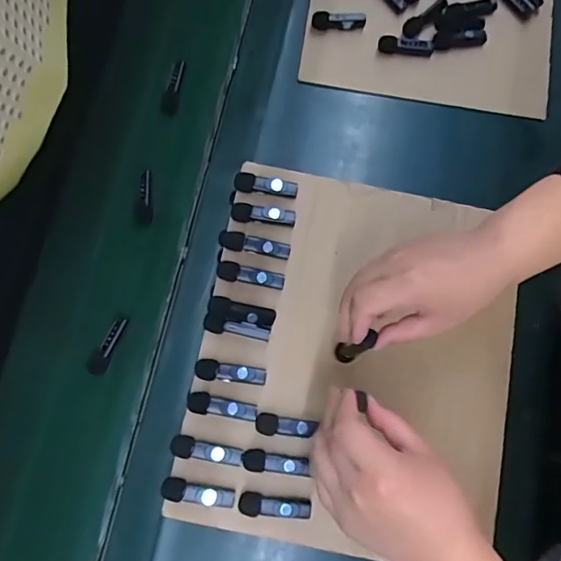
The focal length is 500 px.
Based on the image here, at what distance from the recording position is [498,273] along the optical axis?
0.358m

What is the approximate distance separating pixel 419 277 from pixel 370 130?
0.949 ft

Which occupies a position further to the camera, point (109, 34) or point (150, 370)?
point (109, 34)

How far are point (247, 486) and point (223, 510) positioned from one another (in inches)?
1.12

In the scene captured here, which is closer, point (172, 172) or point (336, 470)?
point (336, 470)

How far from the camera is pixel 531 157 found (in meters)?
0.591

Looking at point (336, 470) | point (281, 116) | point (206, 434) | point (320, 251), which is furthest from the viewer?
point (281, 116)

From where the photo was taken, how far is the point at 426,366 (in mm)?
451

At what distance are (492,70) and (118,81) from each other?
447mm

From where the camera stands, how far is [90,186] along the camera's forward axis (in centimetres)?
58.5

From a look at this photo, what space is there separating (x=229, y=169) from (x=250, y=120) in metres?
0.063

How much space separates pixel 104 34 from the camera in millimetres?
599

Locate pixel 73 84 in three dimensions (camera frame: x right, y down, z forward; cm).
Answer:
(-22.2, -21.0, 53.5)

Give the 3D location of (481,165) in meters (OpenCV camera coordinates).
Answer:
(0.240, -0.137, 0.594)

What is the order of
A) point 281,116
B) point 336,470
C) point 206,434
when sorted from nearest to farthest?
point 336,470 → point 206,434 → point 281,116

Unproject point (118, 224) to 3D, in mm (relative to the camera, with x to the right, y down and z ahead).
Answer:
(-194, -68, 600)

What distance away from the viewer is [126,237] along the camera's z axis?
0.602 metres

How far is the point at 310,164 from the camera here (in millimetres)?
567

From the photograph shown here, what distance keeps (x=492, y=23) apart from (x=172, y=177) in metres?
0.430

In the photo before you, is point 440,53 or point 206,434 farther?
point 440,53

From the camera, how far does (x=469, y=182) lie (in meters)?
0.593

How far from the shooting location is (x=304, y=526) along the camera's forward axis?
0.444 metres

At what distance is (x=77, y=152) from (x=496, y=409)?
0.509 m
